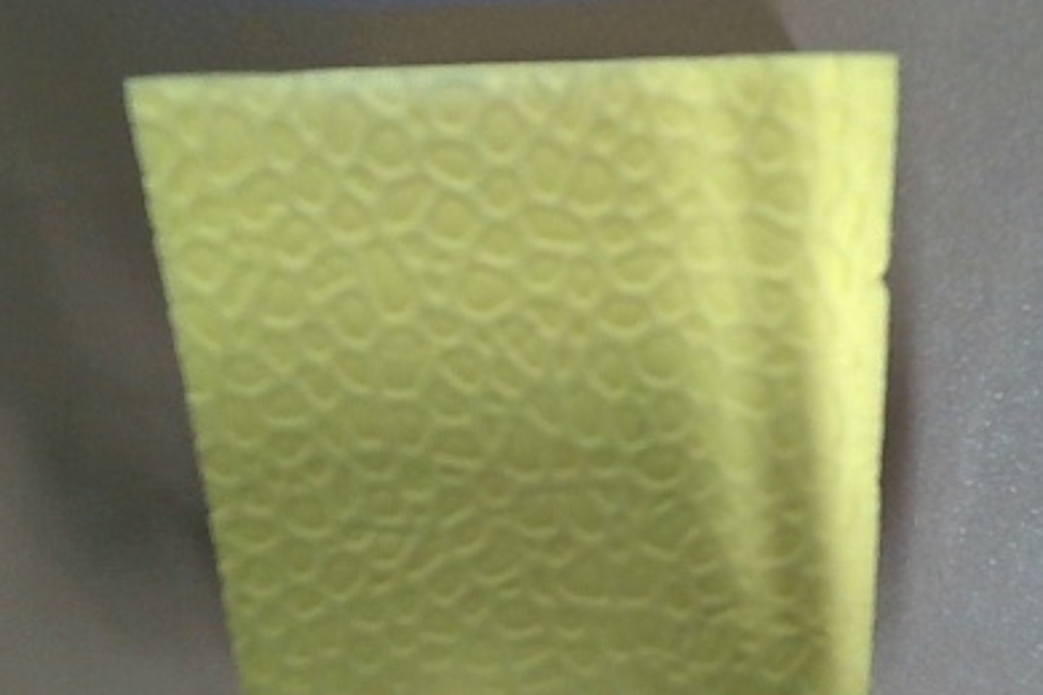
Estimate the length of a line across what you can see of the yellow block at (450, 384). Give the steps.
Physical size ≈ 6.0 cm
Edge pixels: (188, 384), (881, 384)
Apparent size = 881 − 188 = 693 px
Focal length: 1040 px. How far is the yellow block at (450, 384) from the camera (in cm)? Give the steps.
Distance = focal length × physical size / apparent size = 1040 × 6.0 / 693 = 9.0 cm
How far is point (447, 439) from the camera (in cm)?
9.1
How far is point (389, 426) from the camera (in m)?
0.091
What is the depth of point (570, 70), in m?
0.080
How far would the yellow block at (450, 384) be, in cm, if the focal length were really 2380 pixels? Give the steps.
Distance = focal length × physical size / apparent size = 2380 × 6.0 / 693 = 20.6 cm
